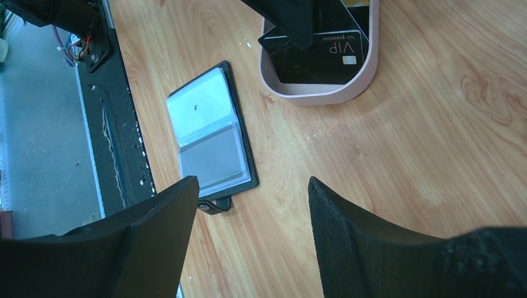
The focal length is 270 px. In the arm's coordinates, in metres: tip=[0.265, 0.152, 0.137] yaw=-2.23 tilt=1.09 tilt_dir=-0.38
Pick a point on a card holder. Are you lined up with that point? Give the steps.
Card holder: pixel (214, 154)
Where the gripper would land, going straight down: (316, 185)
Error right in the picture ~ -0.117 m
Error up in the picture ~ 0.036 m
Picture right, in the arm's axes = (cos(yaw), sin(yaw)) = (cos(-2.23), sin(-2.23)) = (-0.612, -0.790)
Picture up, in the arm's axes = (-sin(yaw), cos(yaw)) = (0.790, -0.612)
Move = error right * picture right + error up * picture up = -0.117 * (-0.612, -0.790) + 0.036 * (0.790, -0.612) = (0.100, 0.070) m
Target = tip + move = (0.265, 0.152) + (0.100, 0.070) = (0.365, 0.222) m
Length of the move = sqrt(0.100**2 + 0.070**2) = 0.122 m
Lined up (within 0.02 m)? 0.122 >= 0.02, so no
